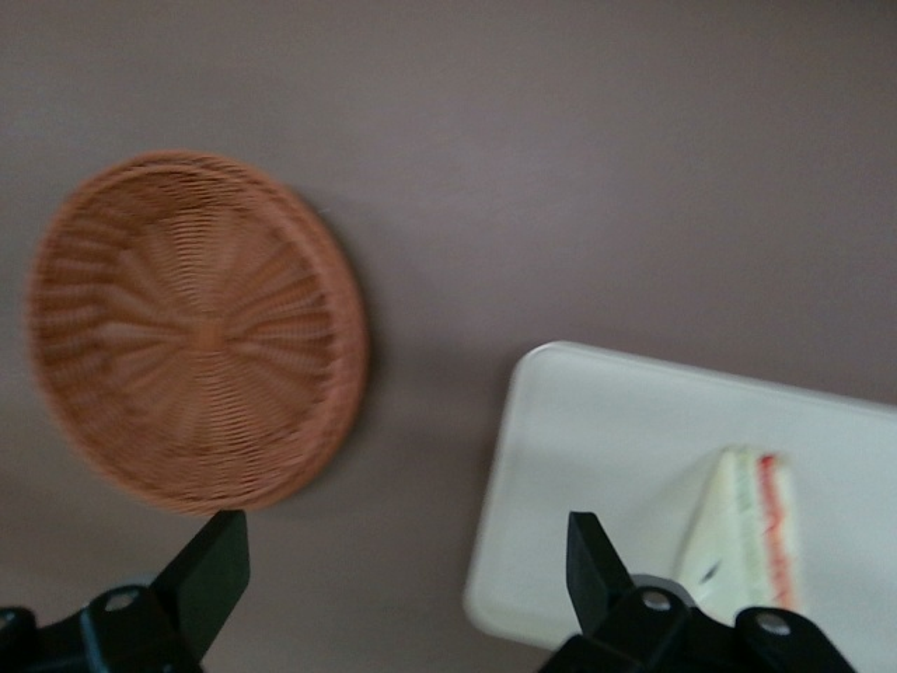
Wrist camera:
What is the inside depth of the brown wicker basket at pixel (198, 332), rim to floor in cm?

4.6

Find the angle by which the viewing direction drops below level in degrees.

79

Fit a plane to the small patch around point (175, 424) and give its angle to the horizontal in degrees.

2

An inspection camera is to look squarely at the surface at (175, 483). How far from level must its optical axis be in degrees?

33

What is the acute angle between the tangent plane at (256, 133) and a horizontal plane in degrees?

0

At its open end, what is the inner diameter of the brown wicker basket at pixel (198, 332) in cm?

27.2

